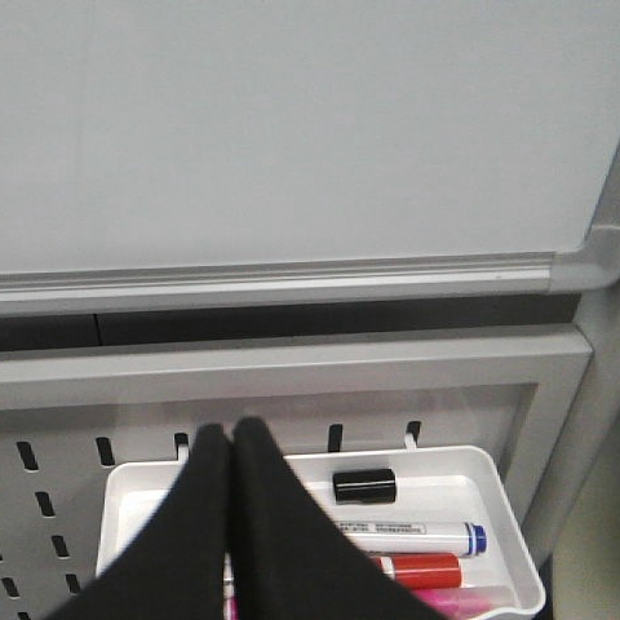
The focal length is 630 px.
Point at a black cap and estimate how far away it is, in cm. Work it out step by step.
Pixel: (363, 486)
Endpoints: (333, 486), (395, 486)
Span in the image = 395 - 333 = 62 px
True span ≈ 3.2 cm
Distance from the camera = focal length * true span / span in the image = 630 * 3.2 / 62 = 32.5 cm
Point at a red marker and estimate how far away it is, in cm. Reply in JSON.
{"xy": [415, 570], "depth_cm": 29.4}
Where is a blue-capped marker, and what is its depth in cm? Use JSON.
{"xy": [412, 531], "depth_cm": 31.0}
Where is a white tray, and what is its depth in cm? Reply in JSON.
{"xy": [464, 464], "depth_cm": 33.4}
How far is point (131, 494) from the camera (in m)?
0.33
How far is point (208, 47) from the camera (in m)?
0.20
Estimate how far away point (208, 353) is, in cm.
29.2
